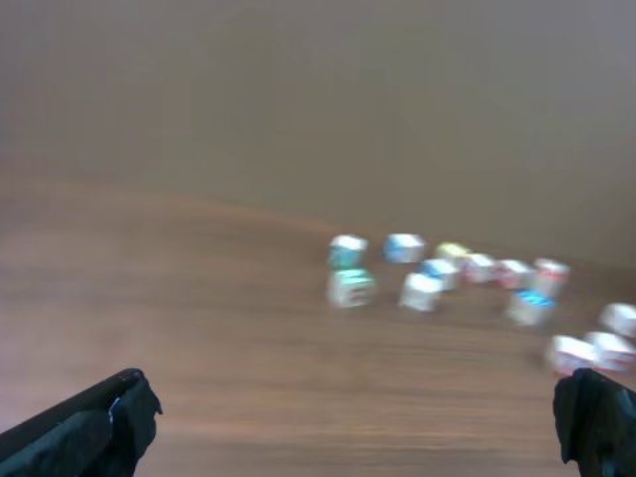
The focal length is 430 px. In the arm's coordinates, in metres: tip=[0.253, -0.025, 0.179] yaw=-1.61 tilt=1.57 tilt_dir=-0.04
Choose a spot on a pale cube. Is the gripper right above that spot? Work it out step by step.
Pale cube: pixel (423, 286)
Going straight down, the gripper lands: below the image
Offset right in the image ≈ 0.112 m
Offset up in the image ≈ 0.338 m
Image right, in the arm's axes = (cos(yaw), sin(yaw)) = (cos(-1.61), sin(-1.61)) = (-0.039, -0.999)
Image up, in the arm's axes = (-sin(yaw), cos(yaw)) = (0.999, -0.039)
Move = offset right * image right + offset up * image up = 0.112 * (-0.039, -0.999) + 0.338 * (0.999, -0.039) = (0.333, -0.125) m
Target = tip + move = (0.253, -0.025) + (0.333, -0.125) = (0.586, -0.150) m
Distance to move = sqrt(0.333^2 + (-0.125)^2) = 0.356 m
Lined up (within 0.02 m)? 0.356 >= 0.02, so no
